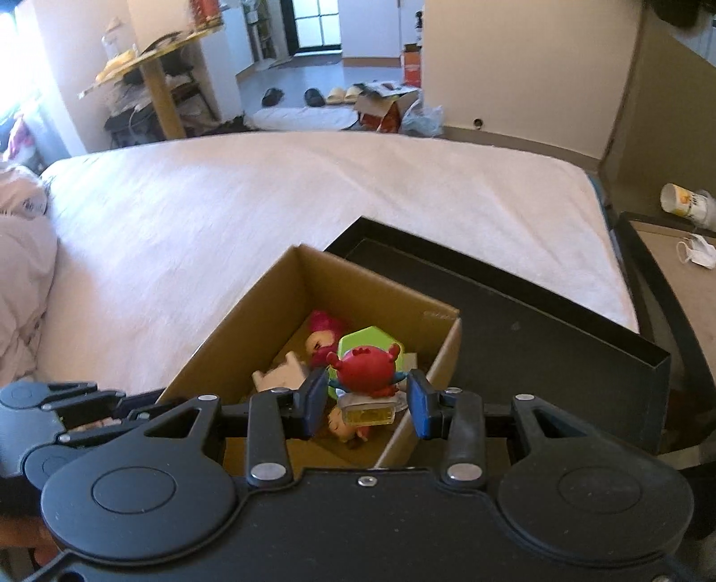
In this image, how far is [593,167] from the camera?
124.4 cm

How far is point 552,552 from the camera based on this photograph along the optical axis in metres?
0.033

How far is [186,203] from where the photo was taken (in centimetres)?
50.0

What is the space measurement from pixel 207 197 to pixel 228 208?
0.225 feet

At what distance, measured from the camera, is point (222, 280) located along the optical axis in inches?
15.13

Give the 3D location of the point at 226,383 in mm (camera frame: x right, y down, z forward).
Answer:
(-118, 72, 254)

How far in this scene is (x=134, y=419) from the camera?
15.7cm

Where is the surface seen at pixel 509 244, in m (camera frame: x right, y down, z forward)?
(0.177, -0.065, 0.387)

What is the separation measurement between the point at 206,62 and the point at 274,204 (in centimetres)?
150.4

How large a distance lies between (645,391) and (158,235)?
69.8 centimetres

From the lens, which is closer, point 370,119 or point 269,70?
point 370,119

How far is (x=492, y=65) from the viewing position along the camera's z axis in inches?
41.77

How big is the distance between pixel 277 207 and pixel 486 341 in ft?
1.120

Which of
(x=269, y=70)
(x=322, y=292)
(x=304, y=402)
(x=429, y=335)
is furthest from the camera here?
(x=269, y=70)

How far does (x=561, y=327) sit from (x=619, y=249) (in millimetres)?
251

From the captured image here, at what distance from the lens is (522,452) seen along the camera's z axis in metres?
0.068

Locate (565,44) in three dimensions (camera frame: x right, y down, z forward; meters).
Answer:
(0.794, -1.009, 0.863)

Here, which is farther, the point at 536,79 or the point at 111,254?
the point at 536,79

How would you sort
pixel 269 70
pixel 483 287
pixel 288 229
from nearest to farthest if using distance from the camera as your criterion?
pixel 483 287
pixel 288 229
pixel 269 70

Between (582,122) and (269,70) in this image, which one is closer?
(582,122)

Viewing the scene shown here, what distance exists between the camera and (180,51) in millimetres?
1046

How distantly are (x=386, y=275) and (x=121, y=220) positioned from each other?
53.3 centimetres

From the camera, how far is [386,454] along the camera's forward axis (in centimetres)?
17.0
